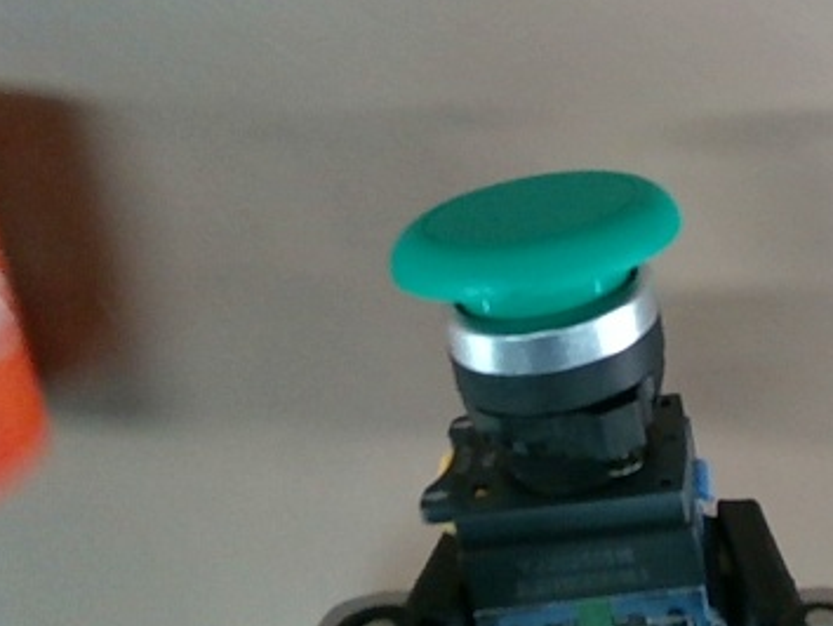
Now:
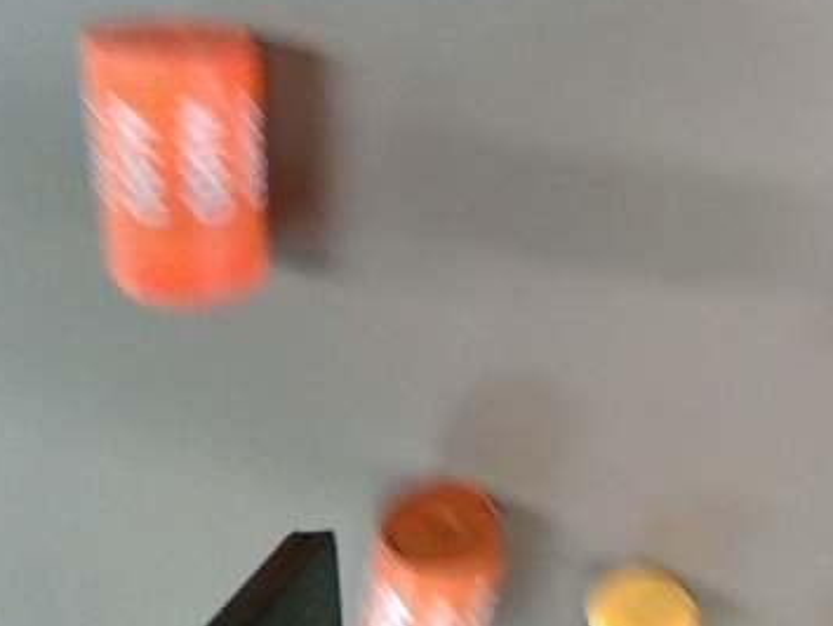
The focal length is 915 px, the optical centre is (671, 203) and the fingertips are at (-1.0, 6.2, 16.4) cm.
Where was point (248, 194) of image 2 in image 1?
out of view
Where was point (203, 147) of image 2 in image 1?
out of view
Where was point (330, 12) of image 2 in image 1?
[67, 35]
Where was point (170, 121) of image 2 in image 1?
out of view
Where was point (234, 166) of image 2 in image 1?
out of view
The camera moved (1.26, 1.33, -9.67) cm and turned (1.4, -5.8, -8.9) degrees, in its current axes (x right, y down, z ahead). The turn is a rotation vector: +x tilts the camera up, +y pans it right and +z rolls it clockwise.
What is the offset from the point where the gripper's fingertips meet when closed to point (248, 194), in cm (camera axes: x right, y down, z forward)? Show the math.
In image 1: out of view, so can't triangulate
Depth by eye ≈ 29.1 cm
Right of the camera = (x - centre x) · depth / focal length = (248 - 671) · 29.1 / 915 = -13.5 cm
Down from the camera = (y - centre y) · depth / focal length = (194 - 203) · 29.1 / 915 = -0.3 cm
Offset = (right, down, depth) - fingertips = (-13.5, -0.3, 29.1) - (-1.0, 6.2, 16.4) = (-12.5, -6.5, 12.7) cm
Would the fingertips close on that exact spot? no
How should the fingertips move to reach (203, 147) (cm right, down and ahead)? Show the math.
In image 1: out of view, so can't triangulate
Depth by eye ≈ 27.3 cm
Right of the camera = (x - centre x) · depth / focal length = (203 - 671) · 27.3 / 915 = -14.0 cm
Down from the camera = (y - centre y) · depth / focal length = (147 - 203) · 27.3 / 915 = -1.7 cm
Offset = (right, down, depth) - fingertips = (-14.0, -1.7, 27.3) - (-1.0, 6.2, 16.4) = (-13.0, -7.9, 10.9) cm
Would the fingertips close on that exact spot? no
